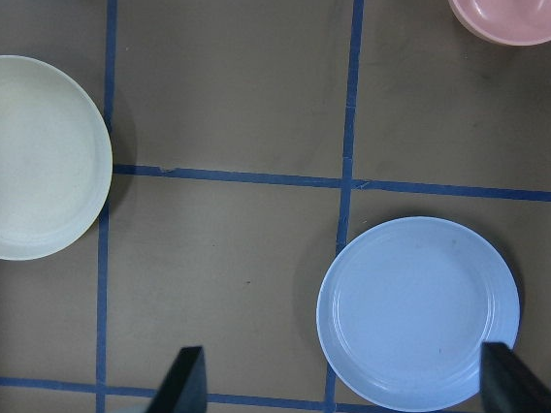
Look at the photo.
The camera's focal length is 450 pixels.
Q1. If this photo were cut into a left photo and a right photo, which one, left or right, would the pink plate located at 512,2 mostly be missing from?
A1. left

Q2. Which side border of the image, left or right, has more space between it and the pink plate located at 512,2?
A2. left

